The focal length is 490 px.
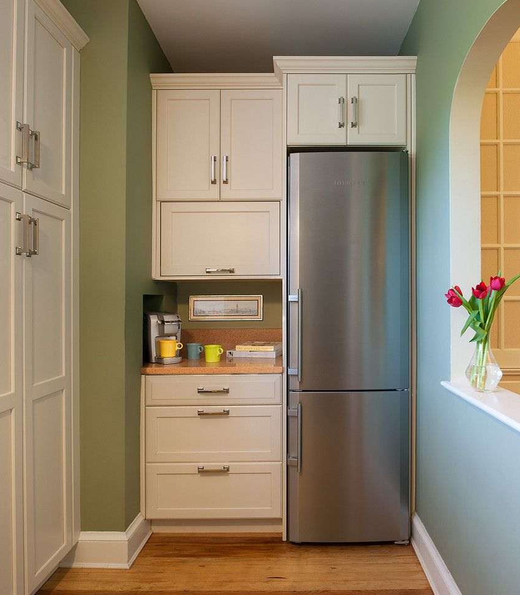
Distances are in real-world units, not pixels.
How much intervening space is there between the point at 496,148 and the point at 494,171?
119mm

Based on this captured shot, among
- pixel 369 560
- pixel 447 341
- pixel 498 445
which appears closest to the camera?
pixel 498 445

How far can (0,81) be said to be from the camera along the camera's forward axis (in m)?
1.67

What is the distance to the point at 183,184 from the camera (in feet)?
9.06

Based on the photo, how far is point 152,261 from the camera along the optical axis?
9.02 feet

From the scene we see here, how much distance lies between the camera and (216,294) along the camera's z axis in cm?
324

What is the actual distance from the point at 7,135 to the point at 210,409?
157cm

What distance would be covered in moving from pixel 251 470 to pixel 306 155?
1.65 metres

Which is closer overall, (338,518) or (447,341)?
(447,341)

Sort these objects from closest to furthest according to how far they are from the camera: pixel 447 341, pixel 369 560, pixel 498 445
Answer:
pixel 498 445, pixel 447 341, pixel 369 560

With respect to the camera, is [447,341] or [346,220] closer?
[447,341]

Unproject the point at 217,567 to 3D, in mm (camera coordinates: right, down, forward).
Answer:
(-204, 1282, 2321)

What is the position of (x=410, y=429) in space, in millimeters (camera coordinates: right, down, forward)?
(772, 679, 2508)

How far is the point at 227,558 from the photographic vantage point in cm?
240

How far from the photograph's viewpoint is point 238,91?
9.01ft

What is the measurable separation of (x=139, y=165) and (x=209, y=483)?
170 cm

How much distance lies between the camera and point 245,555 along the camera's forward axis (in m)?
2.42

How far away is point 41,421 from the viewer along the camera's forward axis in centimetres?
195

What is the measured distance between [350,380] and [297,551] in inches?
35.5

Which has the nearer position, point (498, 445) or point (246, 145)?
point (498, 445)

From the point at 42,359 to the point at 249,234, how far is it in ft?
4.26

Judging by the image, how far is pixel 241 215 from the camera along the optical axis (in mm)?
2773

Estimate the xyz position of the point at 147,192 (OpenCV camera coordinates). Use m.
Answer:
(-0.62, -0.58, 2.69)
